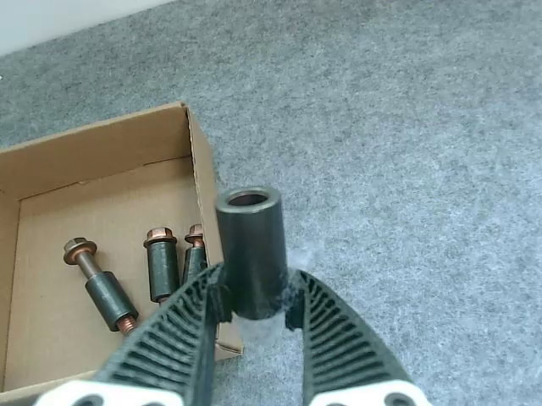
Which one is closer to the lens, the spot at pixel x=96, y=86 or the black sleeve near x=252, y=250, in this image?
black sleeve near x=252, y=250
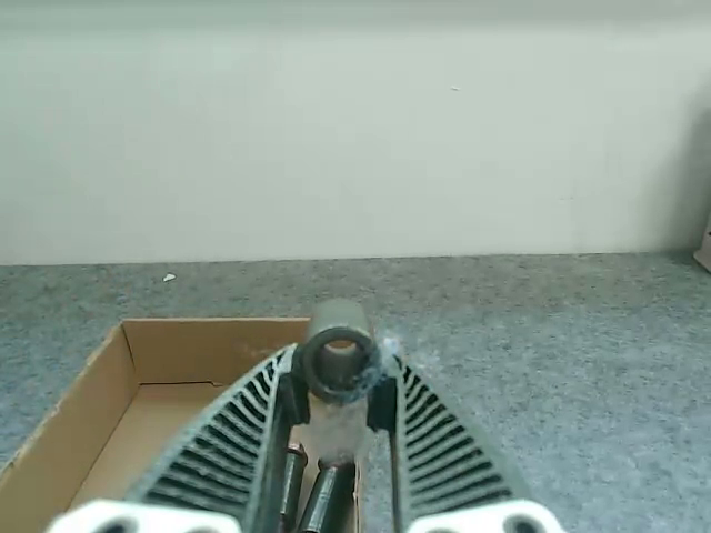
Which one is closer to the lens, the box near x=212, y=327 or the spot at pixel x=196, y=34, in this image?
box near x=212, y=327
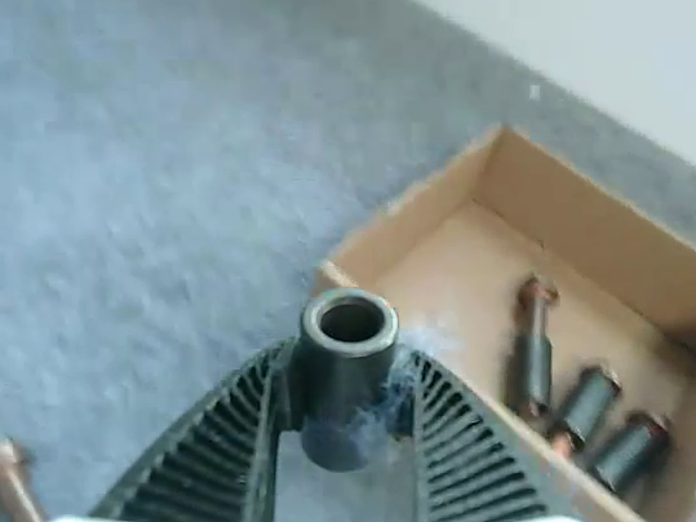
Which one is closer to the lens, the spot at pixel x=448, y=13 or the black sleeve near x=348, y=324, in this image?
black sleeve near x=348, y=324
